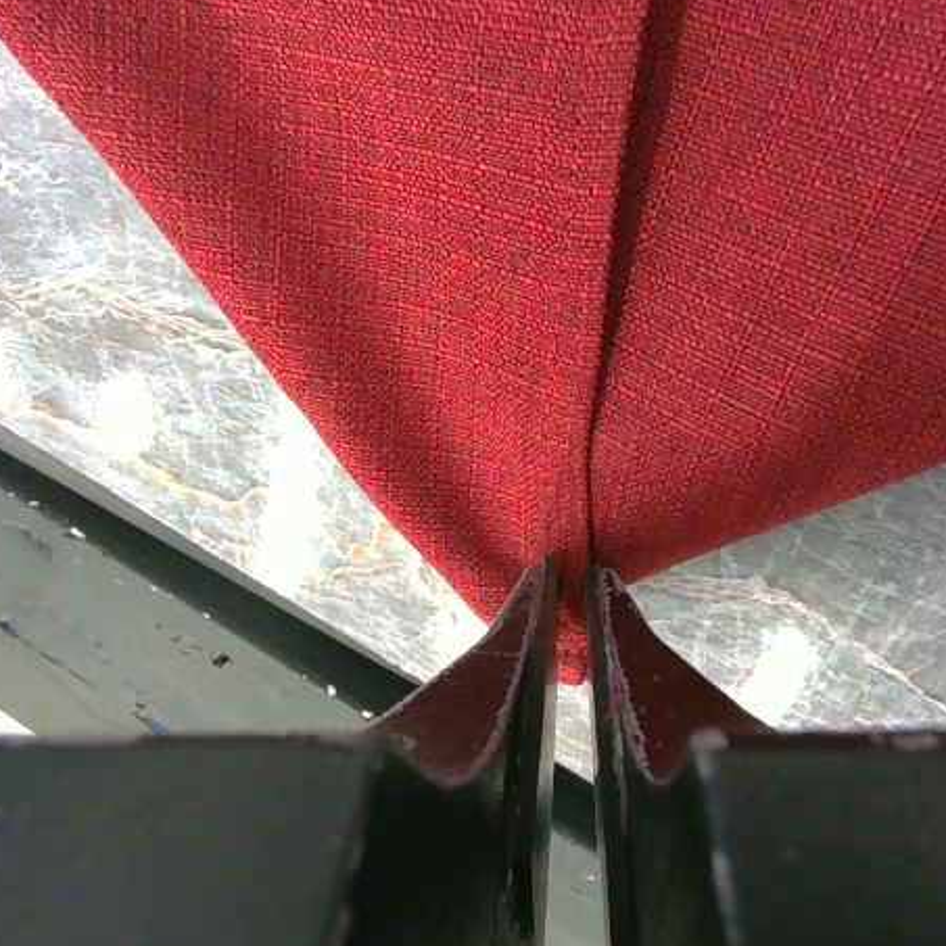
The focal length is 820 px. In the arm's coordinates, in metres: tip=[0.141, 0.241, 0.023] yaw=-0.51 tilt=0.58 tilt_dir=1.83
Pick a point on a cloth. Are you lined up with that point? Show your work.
Cloth: at (608, 280)
Going straight down, the gripper lands at: (572, 583)
Error right in the picture ≈ 0.006 m
Error up in the picture ≈ 0.056 m
Picture right, in the arm's axes = (cos(yaw), sin(yaw)) = (cos(-0.51), sin(-0.51)) = (0.873, -0.488)
Picture up, in the arm's axes = (-sin(yaw), cos(yaw)) = (0.488, 0.873)
Move = error right × picture right + error up × picture up = 0.006 × (0.873, -0.488) + 0.056 × (0.488, 0.873) = (0.033, 0.046) m
Target = tip + move = (0.141, 0.241) + (0.033, 0.046) = (0.174, 0.287) m
Length of the move = √(0.033² + 0.046²) = 0.057 m
Lined up (within 0.02 m)? 0.057 ≥ 0.02, so no
